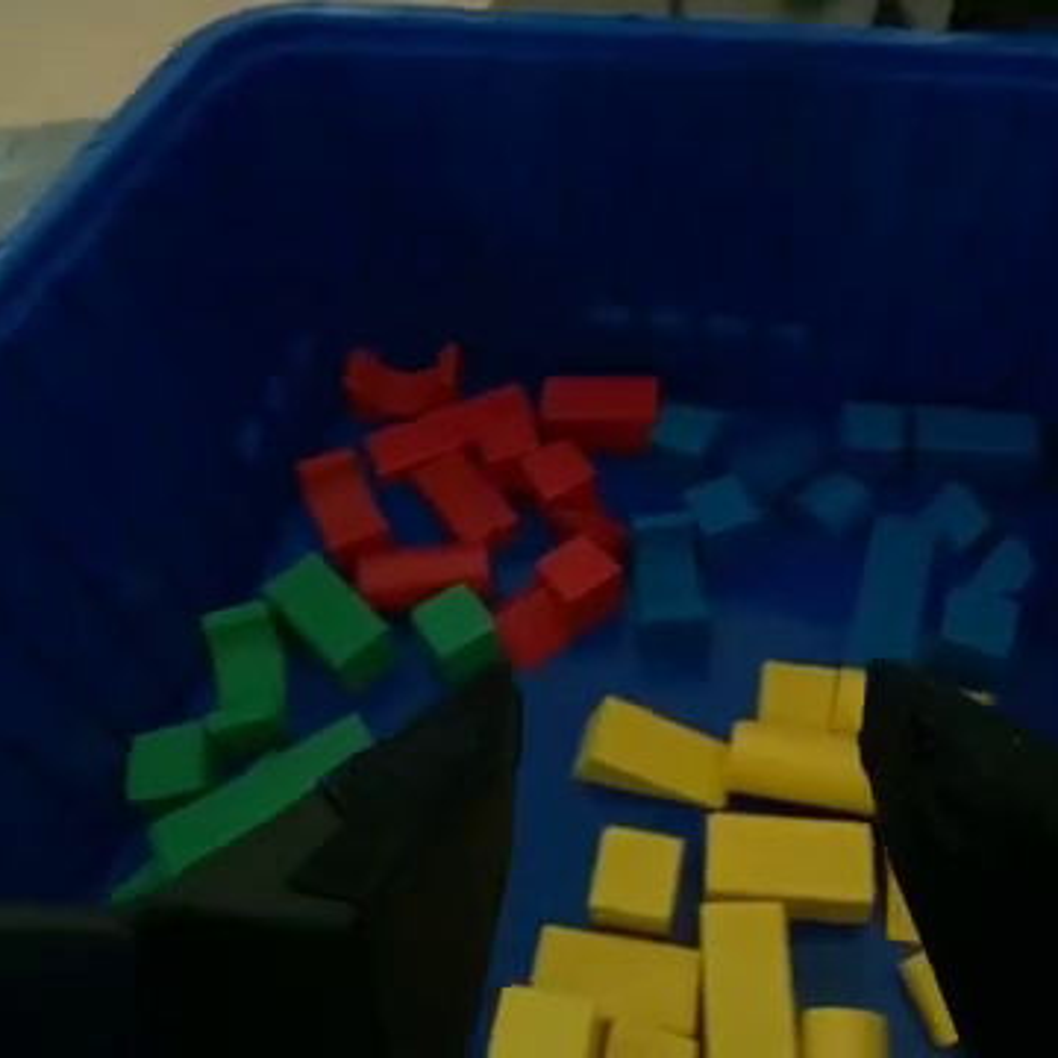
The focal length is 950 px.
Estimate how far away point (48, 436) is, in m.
0.330
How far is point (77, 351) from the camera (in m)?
0.339
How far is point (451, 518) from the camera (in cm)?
47.0
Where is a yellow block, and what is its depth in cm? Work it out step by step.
Pixel: (736, 883)
Edges: (706, 861), (873, 874)
Size in the image = √((873 − 706)² + (874 − 861)²) = 168 px
Real size ≈ 6.0 cm
Depth = focal length × real size / size in the image = 950 × 6.0 / 168 = 33.9 cm
